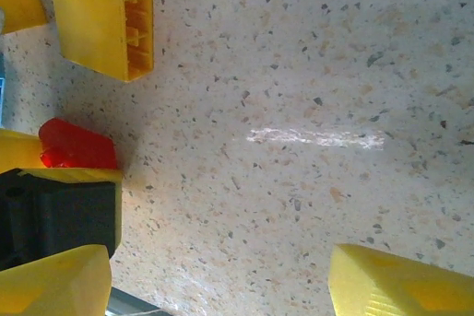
The lateral offset of the red lego at (78, 145) from the gripper fingertips is three inches to the left.
The remaining forward travel before the fingers are even with the red lego at (78, 145) is four inches.
The lateral and vertical move bringing the gripper in line with the yellow lego at (106, 28) is two inches to the left and two inches up.
